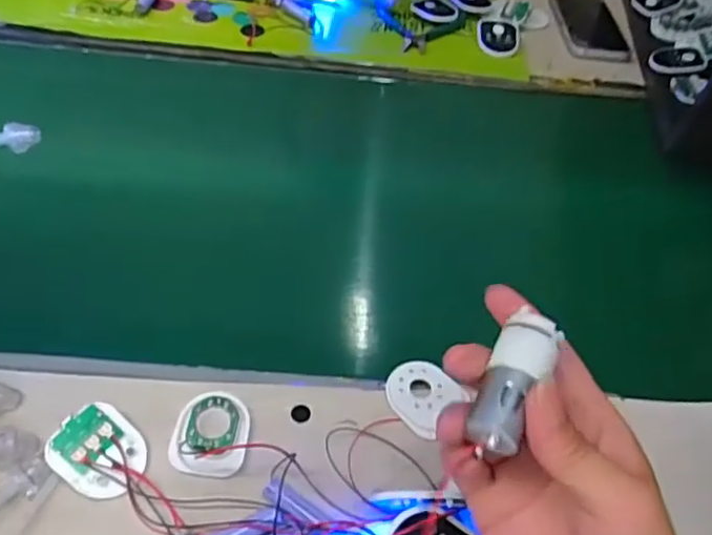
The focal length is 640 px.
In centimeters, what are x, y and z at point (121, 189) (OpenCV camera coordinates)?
(-25.6, -8.4, 70.1)

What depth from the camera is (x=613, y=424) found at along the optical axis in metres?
0.289

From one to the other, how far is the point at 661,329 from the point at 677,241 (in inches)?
4.44

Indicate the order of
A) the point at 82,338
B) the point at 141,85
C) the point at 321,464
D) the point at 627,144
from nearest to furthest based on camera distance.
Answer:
the point at 321,464
the point at 82,338
the point at 141,85
the point at 627,144

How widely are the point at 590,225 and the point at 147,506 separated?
0.672 m

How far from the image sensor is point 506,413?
260 millimetres

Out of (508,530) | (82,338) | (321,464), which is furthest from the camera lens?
(82,338)

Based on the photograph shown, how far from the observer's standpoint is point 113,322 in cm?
68.4

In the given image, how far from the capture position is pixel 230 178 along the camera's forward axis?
730 mm

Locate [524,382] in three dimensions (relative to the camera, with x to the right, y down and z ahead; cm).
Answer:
(7.0, 4.8, 26.6)

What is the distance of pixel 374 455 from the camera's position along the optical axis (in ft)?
1.356

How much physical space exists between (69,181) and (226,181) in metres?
0.164

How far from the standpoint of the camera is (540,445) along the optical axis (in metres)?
0.261

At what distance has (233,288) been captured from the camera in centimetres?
72.4

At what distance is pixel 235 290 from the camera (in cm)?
72.4

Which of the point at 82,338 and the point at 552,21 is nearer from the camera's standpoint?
the point at 82,338

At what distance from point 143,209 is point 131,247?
4.4cm

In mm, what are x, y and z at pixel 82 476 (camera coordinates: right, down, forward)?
(-170, 130, 393)

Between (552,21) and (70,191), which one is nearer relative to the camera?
(70,191)

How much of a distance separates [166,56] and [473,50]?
36.1 centimetres

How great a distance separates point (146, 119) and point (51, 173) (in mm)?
120

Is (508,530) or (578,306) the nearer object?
(508,530)

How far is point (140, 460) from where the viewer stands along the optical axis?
0.406 m
